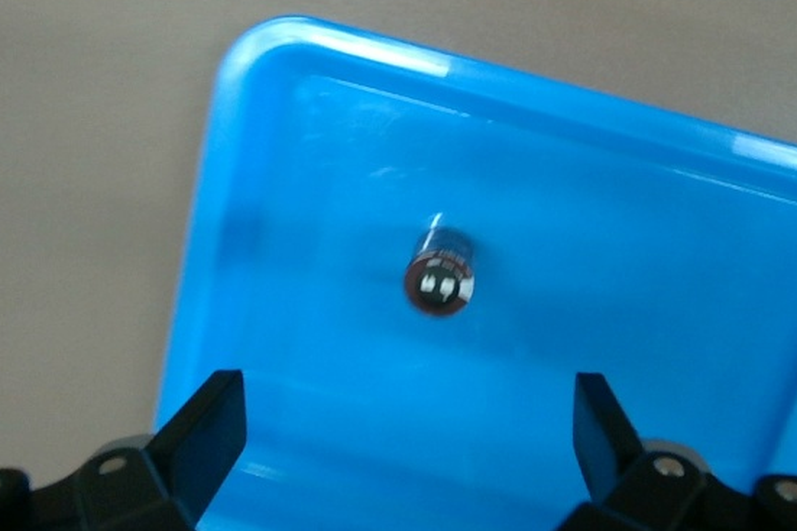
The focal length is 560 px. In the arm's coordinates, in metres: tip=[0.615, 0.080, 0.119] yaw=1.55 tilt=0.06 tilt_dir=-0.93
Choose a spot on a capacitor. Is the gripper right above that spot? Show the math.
Capacitor: pixel (440, 274)
Spot straight below the gripper: (430, 312)
Offset right in the image: about 0.005 m
Offset up in the image: about 0.017 m
Image right, in the arm's axes = (cos(yaw), sin(yaw)) = (cos(1.55), sin(1.55)) = (0.021, 1.000)
Image up, in the arm's axes = (-sin(yaw), cos(yaw)) = (-1.000, 0.021)
Move = offset right * image right + offset up * image up = 0.005 * (0.021, 1.000) + 0.017 * (-1.000, 0.021) = (-0.017, 0.005) m
Goal = tip + move = (0.615, 0.080) + (-0.017, 0.005) = (0.598, 0.085) m
Length of the move = sqrt((-0.017)^2 + 0.005^2) = 0.018 m
Lined up (within 0.02 m)? 0.018 < 0.02, so yes
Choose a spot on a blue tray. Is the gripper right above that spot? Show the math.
Blue tray: pixel (671, 274)
Spot straight below the gripper: (430, 312)
Offset right in the image: about 0.118 m
Offset up in the image: about 0.004 m
Image right, in the arm's axes = (cos(yaw), sin(yaw)) = (cos(1.55), sin(1.55)) = (0.021, 1.000)
Image up, in the arm's axes = (-sin(yaw), cos(yaw)) = (-1.000, 0.021)
Move = offset right * image right + offset up * image up = 0.118 * (0.021, 1.000) + 0.004 * (-1.000, 0.021) = (-0.002, 0.118) m
Goal = tip + move = (0.615, 0.080) + (-0.002, 0.118) = (0.613, 0.198) m
Length of the move = sqrt((-0.002)^2 + 0.118^2) = 0.118 m
Lined up (within 0.02 m)? 0.118 >= 0.02, so no
